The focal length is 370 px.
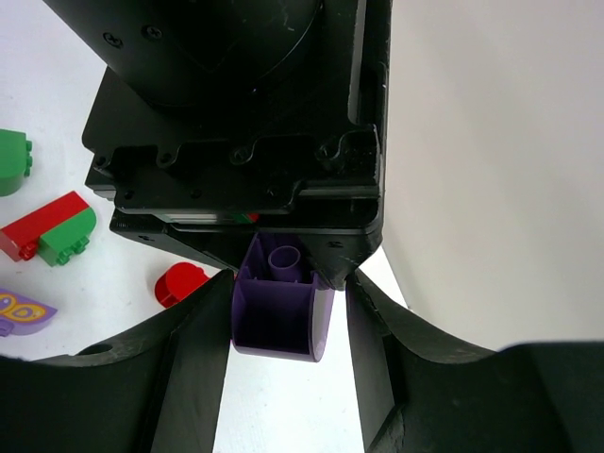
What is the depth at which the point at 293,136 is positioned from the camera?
0.083 m

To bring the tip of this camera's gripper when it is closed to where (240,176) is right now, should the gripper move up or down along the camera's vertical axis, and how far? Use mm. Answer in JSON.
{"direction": "up", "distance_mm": 32}

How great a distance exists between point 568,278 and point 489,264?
99 millimetres

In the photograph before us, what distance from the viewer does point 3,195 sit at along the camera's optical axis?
0.310m

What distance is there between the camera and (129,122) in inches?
3.85

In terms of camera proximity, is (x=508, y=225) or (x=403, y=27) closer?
(x=508, y=225)

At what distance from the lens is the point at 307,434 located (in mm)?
394

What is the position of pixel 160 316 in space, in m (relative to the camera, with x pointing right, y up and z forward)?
(-0.037, -0.023, 0.096)

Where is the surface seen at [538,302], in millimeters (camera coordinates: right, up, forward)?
(322, -101, 507)

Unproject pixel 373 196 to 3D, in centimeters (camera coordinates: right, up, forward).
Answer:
(1.6, 0.7, 8.4)

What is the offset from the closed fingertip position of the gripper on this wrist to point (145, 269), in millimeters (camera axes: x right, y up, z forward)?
(-149, -20, 212)

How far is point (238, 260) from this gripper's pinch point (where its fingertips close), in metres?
0.022

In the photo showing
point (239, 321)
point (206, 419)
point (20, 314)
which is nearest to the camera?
point (206, 419)

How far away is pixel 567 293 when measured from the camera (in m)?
0.483

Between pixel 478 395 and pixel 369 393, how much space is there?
0.055m

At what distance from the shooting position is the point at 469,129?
55.9 cm

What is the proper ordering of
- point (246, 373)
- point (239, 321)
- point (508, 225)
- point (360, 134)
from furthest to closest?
point (508, 225)
point (246, 373)
point (239, 321)
point (360, 134)

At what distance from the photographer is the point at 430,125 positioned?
1.973ft

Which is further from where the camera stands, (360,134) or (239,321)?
(239,321)

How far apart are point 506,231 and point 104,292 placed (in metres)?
0.513

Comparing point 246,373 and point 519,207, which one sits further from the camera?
point 519,207

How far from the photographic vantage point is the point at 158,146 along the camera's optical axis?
0.303ft

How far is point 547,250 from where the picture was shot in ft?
1.628

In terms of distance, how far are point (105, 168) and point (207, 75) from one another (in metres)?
0.039

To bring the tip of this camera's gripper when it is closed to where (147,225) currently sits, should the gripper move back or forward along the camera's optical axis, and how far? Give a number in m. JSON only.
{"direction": "back", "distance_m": 0.037}

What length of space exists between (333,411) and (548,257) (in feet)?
1.141

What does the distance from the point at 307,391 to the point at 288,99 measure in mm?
393
